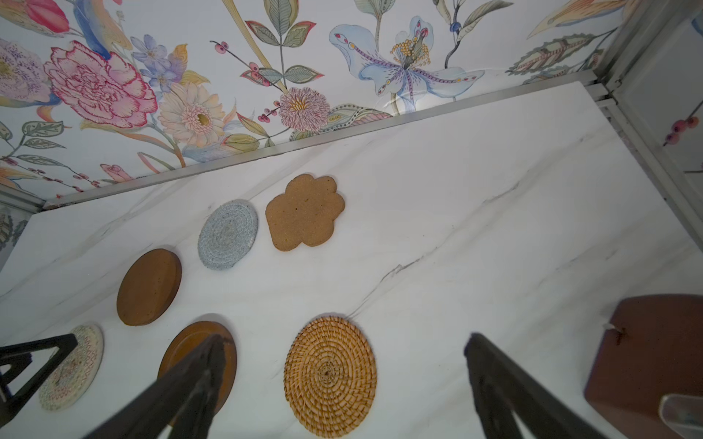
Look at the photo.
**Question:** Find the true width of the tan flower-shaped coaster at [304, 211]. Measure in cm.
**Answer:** 12.1 centimetres, roughly.

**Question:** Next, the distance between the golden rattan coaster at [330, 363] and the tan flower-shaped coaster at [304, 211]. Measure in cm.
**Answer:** Somewhere around 18.9 centimetres.

